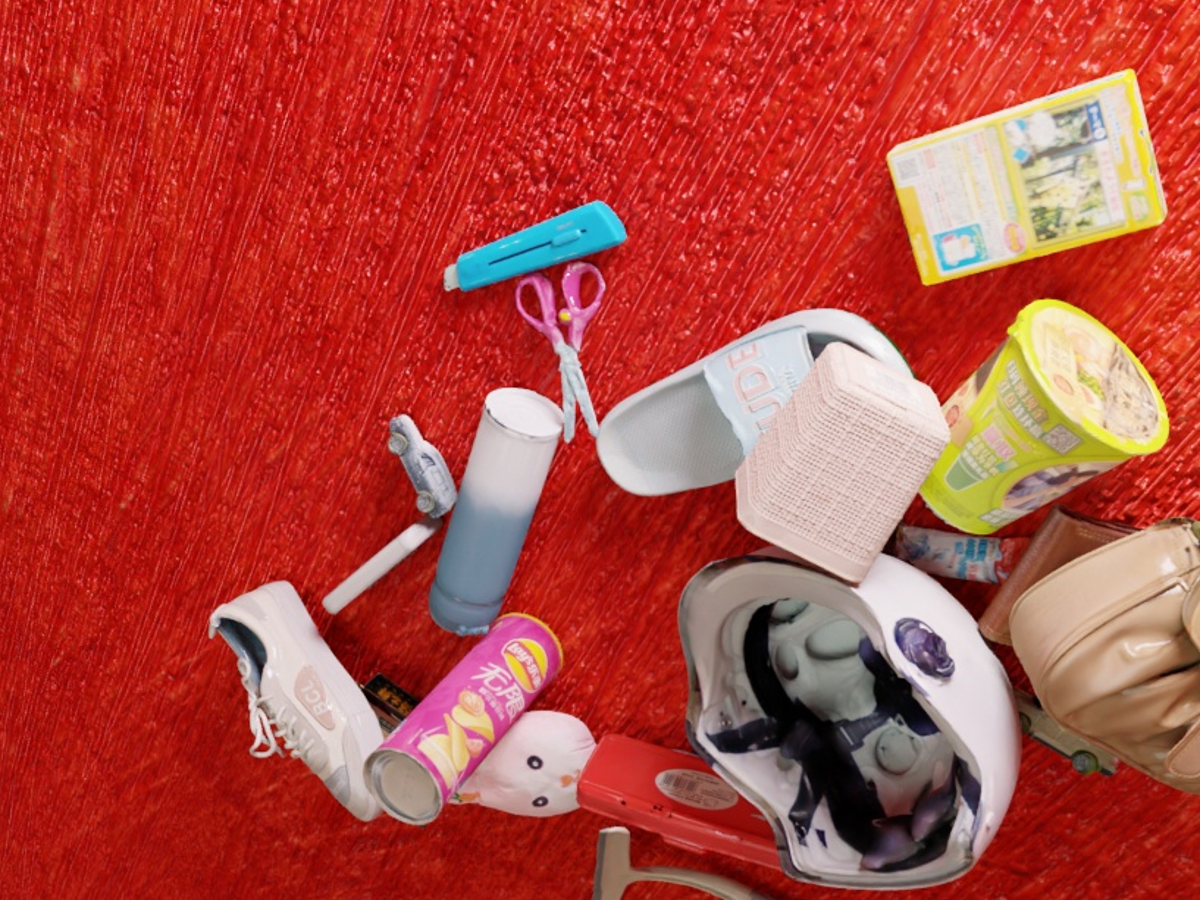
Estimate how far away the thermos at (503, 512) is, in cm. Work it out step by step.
Edges: (531, 390), (458, 633)
Physical size across the line of sight ≈ 20.4 cm
Size in the image = √((531 - 458)² + (633 - 390)²) = 254 px
Focal length ≈ 1350 px
Distance from the camera = focal length × physical size / size in the image = 1350 × 20.4 / 254 = 108.4 cm
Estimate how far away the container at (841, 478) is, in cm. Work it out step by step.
Edges: (893, 367), (784, 550)
Physical size across the line of sight ≈ 13.3 cm
Size in the image = √((893 - 784)² + (550 - 367)²) = 213 px
Distance from the camera = focal length × physical size / size in the image = 1350 × 13.3 / 213 = 84.3 cm
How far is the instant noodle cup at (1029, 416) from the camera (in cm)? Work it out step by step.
Edges: (919, 493), (1150, 376)
Physical size across the line of sight ≈ 16.0 cm
Size in the image = √((1150 - 919)² + (493 - 376)²) = 259 px
Distance from the camera = focal length × physical size / size in the image = 1350 × 16.0 / 259 = 83.4 cm
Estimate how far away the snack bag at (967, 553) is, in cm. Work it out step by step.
Edges: (889, 547), (1015, 562)
Physical size across the line of sight ≈ 8.7 cm
Size in the image = √((1015 - 889)² + (562 - 547)²) = 127 px
Distance from the camera = focal length × physical size / size in the image = 1350 × 8.7 / 127 = 92.5 cm
